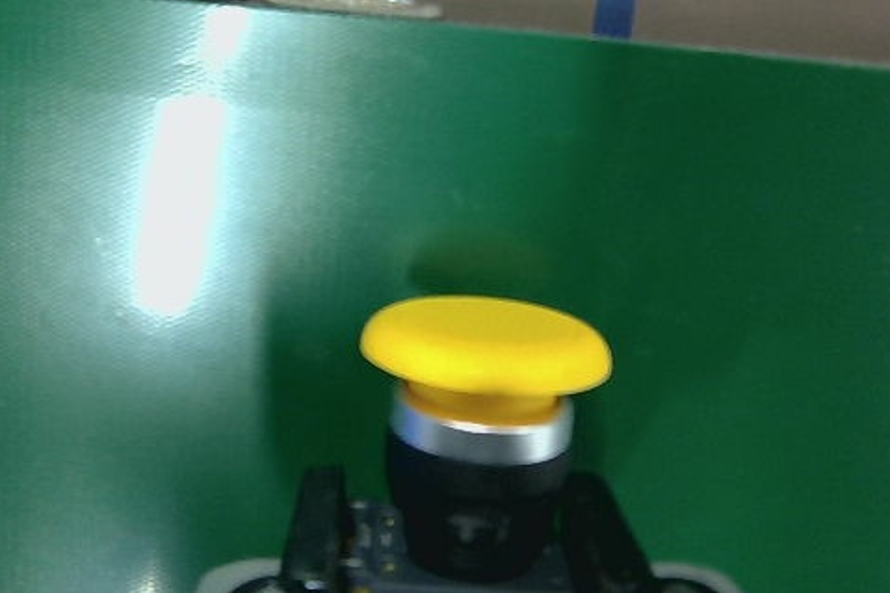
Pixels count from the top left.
What's the left-right and up-down distance between where the gripper is pointing and the yellow button at pixel x=478, y=357? I need it in centimeters. Number only. Positive means right and up.
+0.1, +3.6
